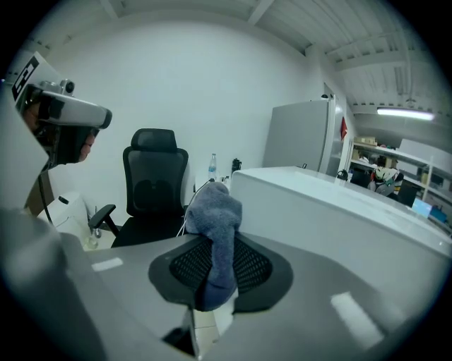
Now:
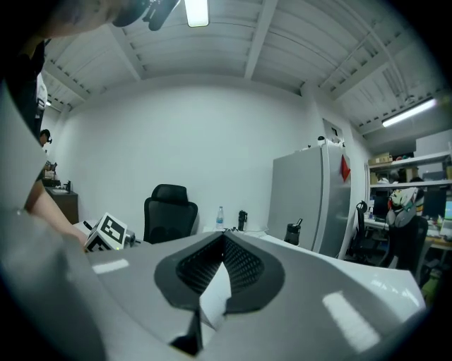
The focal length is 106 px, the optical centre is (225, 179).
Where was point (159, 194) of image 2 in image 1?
[140, 141]
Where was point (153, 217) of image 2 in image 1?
[136, 170]
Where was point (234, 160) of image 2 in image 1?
[230, 103]
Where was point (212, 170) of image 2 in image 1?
[205, 112]
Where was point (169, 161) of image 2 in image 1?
[152, 102]
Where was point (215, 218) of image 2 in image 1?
[207, 166]
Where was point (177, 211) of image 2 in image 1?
[164, 160]
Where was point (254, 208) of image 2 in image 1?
[249, 156]
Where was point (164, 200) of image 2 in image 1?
[148, 148]
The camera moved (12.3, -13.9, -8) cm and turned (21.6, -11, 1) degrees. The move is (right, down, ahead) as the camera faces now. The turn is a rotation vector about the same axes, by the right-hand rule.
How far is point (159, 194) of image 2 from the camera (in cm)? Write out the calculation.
Same point in image 1: (140, 141)
Lens distortion: too large to triangulate
Depth ~ 90.9 cm
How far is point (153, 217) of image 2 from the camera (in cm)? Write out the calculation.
Same point in image 1: (136, 170)
Lens distortion: too large to triangulate
Depth ~ 86.1 cm
